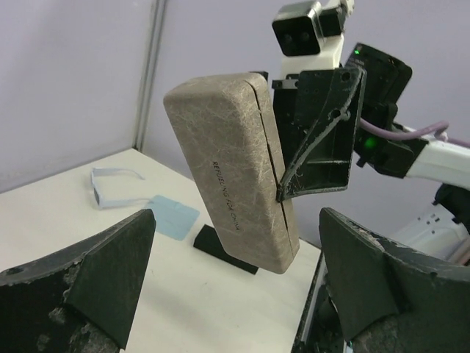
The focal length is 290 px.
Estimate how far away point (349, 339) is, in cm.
10.7
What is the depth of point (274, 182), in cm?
19.1
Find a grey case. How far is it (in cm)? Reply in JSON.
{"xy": [221, 115], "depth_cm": 16.3}
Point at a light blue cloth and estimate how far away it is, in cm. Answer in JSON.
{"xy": [175, 217], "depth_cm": 74.5}
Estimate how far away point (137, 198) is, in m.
0.76
